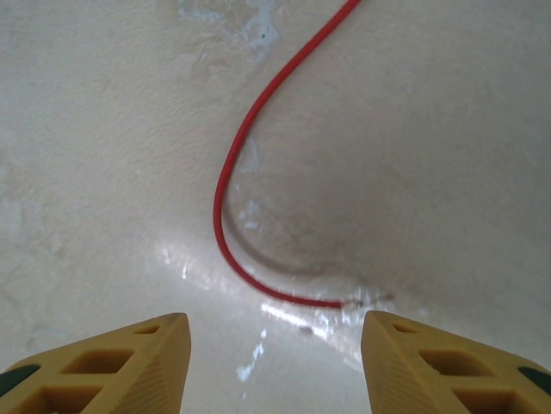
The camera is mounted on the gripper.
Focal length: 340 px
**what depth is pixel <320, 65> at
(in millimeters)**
115 millimeters

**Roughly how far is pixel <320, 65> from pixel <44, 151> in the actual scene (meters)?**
0.127 meters

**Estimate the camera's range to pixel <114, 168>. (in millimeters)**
143 millimeters

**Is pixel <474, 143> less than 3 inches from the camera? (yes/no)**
no

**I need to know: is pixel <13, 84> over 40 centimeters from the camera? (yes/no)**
no

